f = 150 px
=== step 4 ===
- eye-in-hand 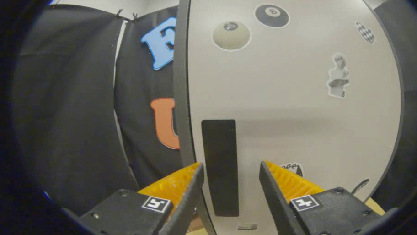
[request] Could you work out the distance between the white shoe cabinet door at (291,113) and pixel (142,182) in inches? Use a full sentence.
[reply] The distance from the white shoe cabinet door at (291,113) to pixel (142,182) is 48.0 inches.
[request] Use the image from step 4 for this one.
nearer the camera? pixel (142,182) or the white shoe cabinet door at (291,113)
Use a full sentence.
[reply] Comparing pixel (142,182) and the white shoe cabinet door at (291,113), the smaller distance from the camera belongs to the white shoe cabinet door at (291,113).
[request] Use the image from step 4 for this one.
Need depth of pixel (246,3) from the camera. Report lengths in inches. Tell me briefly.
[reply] Pixel (246,3) has a depth from the camera of 5.2 inches.
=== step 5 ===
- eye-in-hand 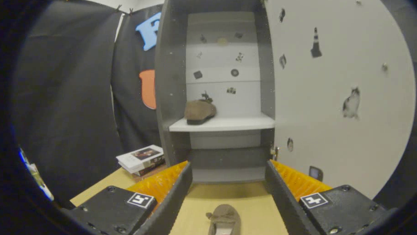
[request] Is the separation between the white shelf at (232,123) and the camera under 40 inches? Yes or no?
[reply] yes
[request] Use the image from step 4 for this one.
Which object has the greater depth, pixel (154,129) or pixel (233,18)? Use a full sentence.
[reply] Between pixel (154,129) and pixel (233,18), the one lying at greater depth is pixel (154,129).
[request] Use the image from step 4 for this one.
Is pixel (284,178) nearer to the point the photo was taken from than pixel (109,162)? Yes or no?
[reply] yes
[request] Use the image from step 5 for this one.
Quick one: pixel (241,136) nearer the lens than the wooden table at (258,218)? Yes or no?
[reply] no
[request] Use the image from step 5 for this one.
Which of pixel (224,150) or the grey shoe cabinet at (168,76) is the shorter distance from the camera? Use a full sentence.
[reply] In the depth comparison of pixel (224,150) and the grey shoe cabinet at (168,76), the closer one is the grey shoe cabinet at (168,76).
